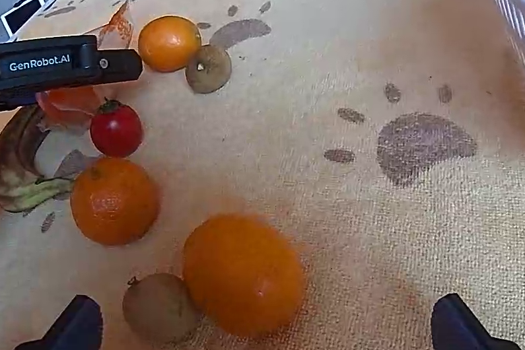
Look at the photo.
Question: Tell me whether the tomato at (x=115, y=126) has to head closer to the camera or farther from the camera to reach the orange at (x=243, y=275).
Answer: closer

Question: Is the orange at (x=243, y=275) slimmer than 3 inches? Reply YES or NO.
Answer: YES

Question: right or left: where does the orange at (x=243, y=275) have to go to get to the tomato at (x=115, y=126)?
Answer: left

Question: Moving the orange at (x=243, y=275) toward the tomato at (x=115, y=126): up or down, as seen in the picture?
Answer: up

